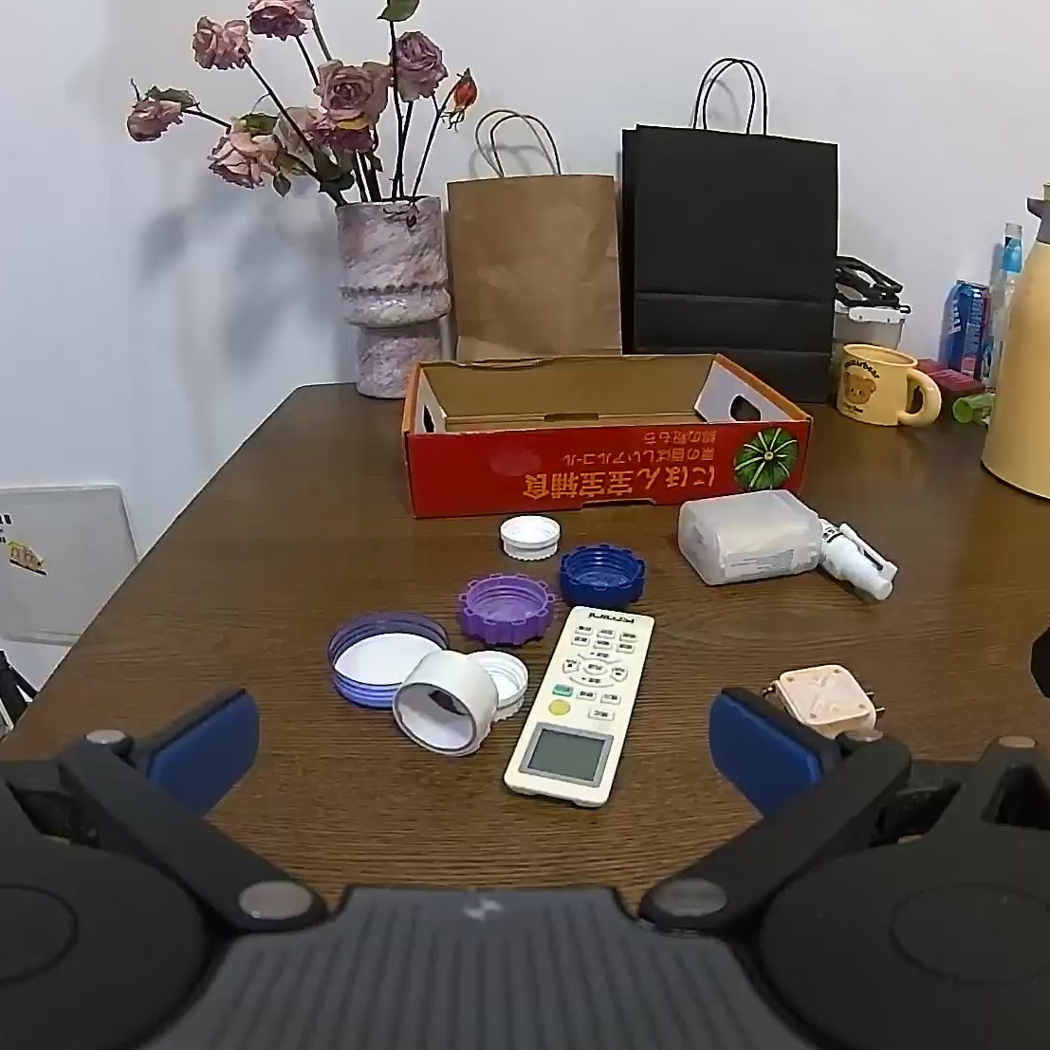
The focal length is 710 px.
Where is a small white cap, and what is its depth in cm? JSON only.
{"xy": [528, 539], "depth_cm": 47.4}
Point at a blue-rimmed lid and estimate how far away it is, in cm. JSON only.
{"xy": [602, 577], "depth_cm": 42.8}
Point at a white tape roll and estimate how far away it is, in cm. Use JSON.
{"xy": [450, 697], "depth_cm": 30.8}
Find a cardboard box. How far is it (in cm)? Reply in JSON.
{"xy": [549, 432], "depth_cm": 51.1}
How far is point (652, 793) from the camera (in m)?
0.292
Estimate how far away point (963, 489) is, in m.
0.562
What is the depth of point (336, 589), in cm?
45.5
